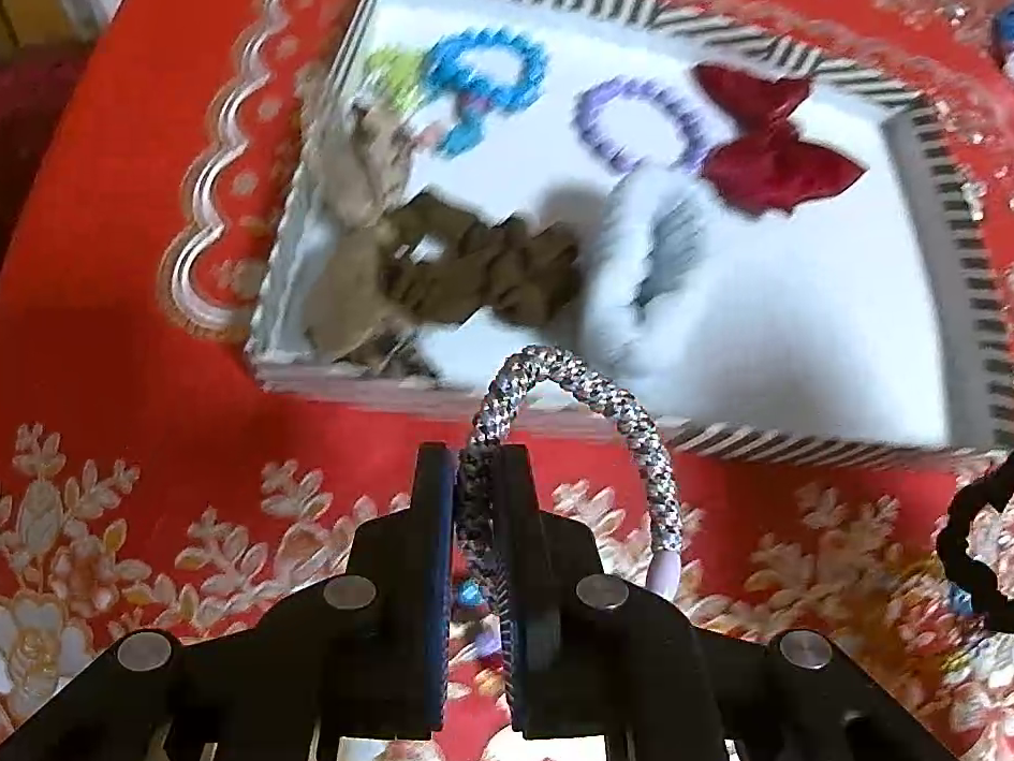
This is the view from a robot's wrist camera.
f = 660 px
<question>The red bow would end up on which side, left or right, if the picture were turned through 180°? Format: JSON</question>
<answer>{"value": "left"}</answer>
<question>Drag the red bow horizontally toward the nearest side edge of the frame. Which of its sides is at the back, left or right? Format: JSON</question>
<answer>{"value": "left"}</answer>
